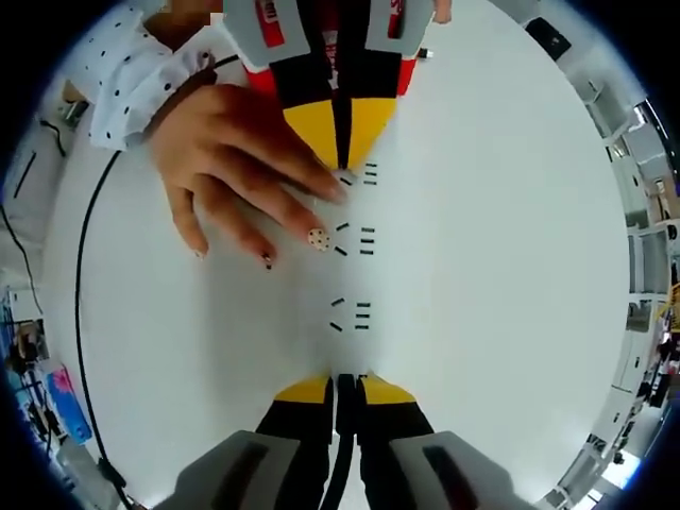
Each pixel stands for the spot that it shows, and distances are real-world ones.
The vector from the point at (306,344) to the point at (432,123) has a length of 6.9 inches.
The distance between the lens and the point at (432,123) is 5.2 inches.
The segment joining the point at (253,397) and the point at (387,147) has a length of 7.3 inches.
The 3D distance between the point at (491,296) and the point at (497,249) comes to 1.3 inches.
The point at (491,296) appears at a camera distance of 5.1 inches.
